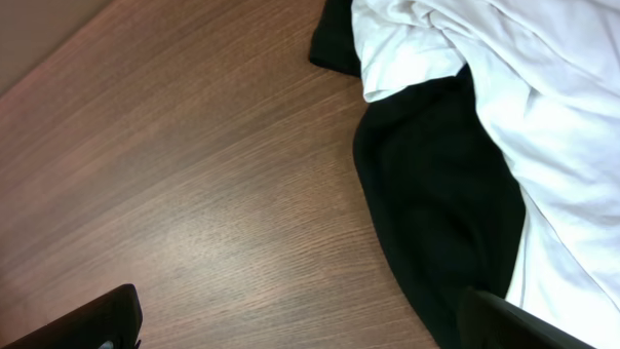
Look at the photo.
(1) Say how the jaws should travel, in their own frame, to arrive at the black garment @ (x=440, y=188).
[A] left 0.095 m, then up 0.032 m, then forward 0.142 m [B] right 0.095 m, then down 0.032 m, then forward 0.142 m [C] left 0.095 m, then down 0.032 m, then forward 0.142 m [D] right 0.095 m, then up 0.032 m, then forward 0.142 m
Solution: B
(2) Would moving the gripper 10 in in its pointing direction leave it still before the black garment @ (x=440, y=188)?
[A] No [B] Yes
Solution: A
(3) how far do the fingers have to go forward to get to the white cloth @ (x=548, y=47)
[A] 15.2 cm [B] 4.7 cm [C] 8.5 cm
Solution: A
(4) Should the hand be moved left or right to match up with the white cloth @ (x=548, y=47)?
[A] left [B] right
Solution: B
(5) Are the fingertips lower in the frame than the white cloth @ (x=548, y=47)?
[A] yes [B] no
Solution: A
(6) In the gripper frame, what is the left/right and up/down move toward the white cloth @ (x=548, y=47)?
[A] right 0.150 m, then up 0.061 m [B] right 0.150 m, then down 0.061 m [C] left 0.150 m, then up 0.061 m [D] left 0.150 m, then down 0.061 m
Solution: A
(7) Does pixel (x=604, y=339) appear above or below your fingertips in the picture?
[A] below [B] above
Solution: A
